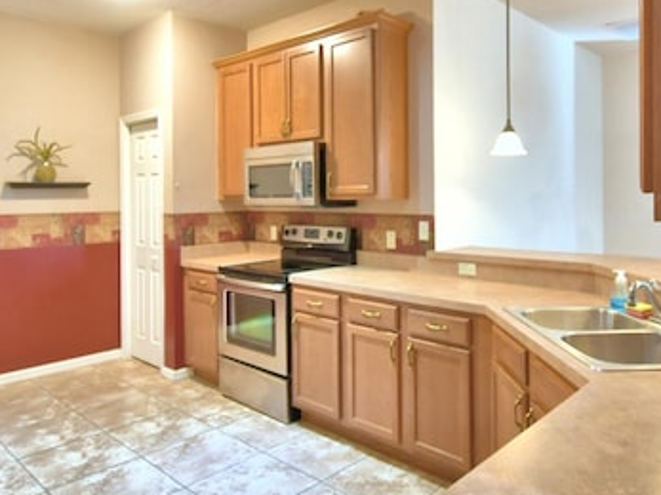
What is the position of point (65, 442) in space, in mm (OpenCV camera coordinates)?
(-1499, 1095, 3227)

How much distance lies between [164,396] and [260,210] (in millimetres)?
1607

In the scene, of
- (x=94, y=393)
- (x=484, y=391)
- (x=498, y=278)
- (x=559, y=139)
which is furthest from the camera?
(x=559, y=139)

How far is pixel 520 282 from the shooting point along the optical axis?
288 cm

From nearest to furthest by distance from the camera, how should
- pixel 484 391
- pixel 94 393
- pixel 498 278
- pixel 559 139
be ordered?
pixel 484 391
pixel 498 278
pixel 94 393
pixel 559 139

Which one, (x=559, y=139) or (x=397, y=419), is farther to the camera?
(x=559, y=139)

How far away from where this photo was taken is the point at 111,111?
4657 millimetres

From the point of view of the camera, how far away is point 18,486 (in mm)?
2767

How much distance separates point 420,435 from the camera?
269cm

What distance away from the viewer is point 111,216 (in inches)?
186

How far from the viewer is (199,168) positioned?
4320mm

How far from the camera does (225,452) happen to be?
3030 mm

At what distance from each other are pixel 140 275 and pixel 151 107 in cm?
143

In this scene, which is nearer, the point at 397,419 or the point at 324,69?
the point at 397,419

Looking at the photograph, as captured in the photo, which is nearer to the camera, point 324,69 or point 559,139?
point 324,69

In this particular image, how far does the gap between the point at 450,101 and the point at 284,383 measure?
2.09 meters

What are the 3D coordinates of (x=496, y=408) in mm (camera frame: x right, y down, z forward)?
(725, 685, 2307)

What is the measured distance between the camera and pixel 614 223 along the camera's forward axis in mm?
5225

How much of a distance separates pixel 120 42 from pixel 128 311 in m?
2.38

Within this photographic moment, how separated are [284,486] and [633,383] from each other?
1777 millimetres

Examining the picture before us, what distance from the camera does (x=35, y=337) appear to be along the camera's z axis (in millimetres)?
4353

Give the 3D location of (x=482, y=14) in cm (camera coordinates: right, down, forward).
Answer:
(111, -169, 358)

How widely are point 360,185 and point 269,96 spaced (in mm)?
1104
